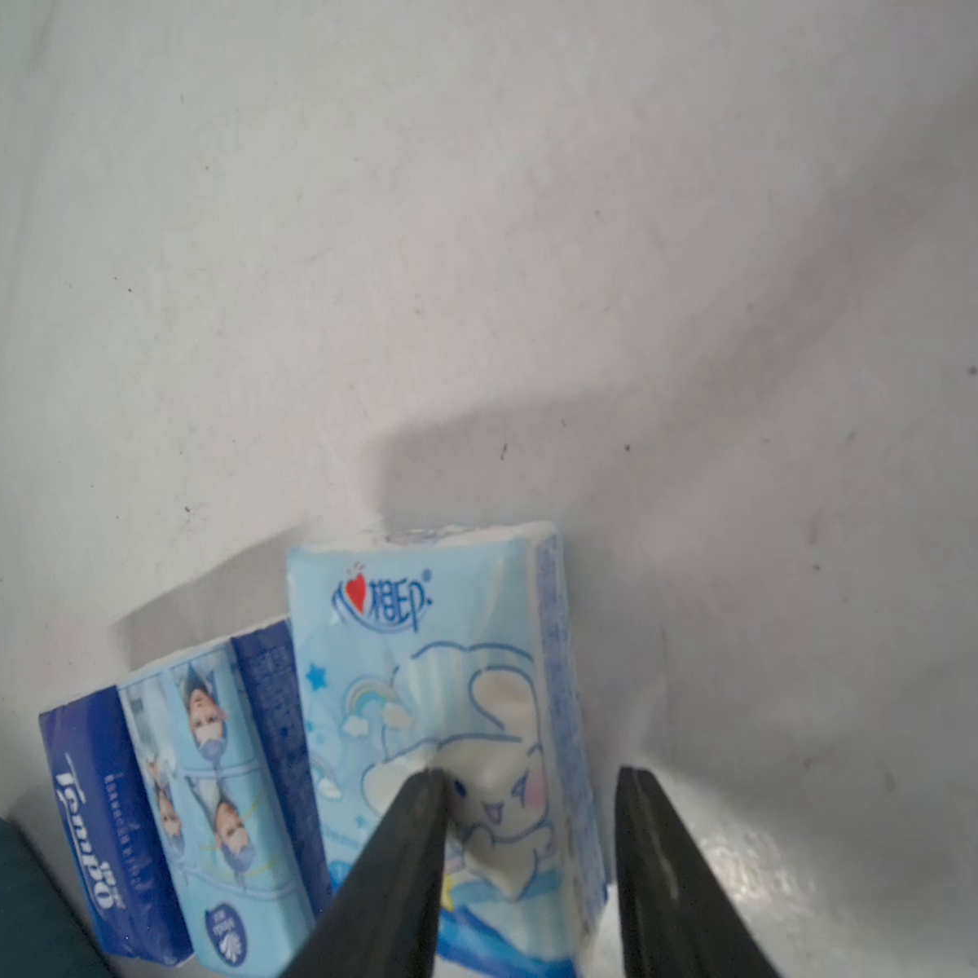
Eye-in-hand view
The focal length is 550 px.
Prompt: Looking through the gripper camera, what's the vertical distance between the gripper's aim line and the end packet at (438, 678)?
[A] down by 0.9 inches
[B] up by 0.9 inches
Response: B

Prompt: Is the end packet at (438, 678) located on the left relative to the gripper in this image?
[A] No
[B] Yes
Response: B

